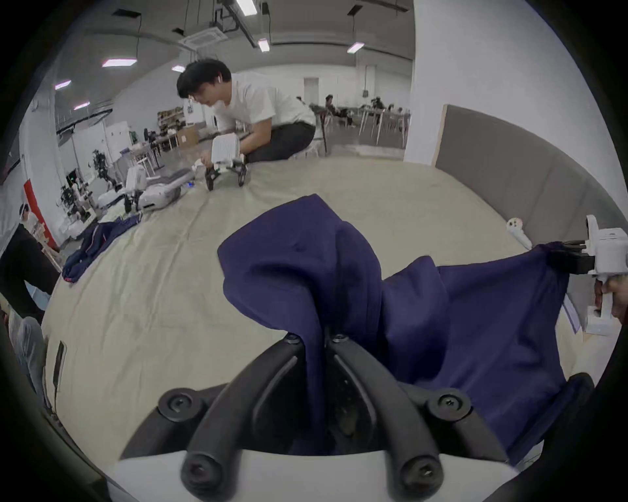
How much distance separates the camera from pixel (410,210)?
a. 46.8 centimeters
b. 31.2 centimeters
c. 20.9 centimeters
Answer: a. 46.8 centimeters
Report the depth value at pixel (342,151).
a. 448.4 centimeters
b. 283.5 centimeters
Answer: b. 283.5 centimeters
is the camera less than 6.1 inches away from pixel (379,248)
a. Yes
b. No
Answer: b. No
